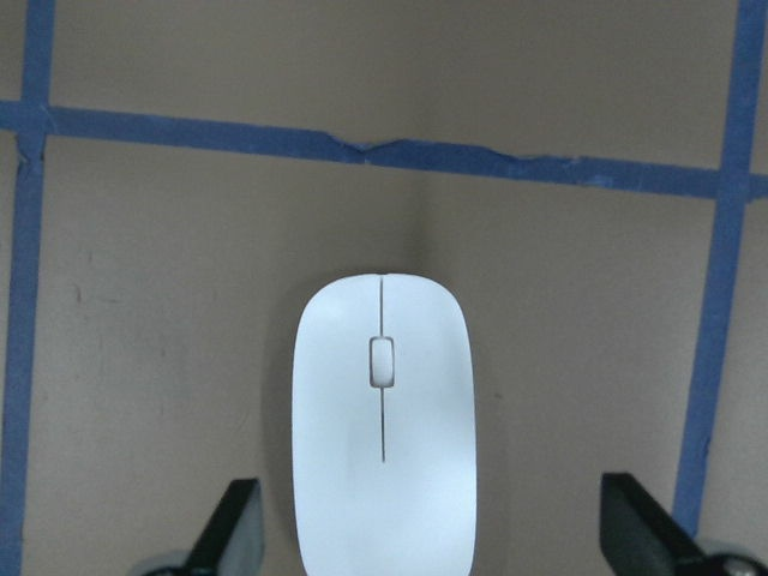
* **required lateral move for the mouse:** Left
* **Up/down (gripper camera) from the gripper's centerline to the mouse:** Up
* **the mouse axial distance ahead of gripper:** 0.018 m
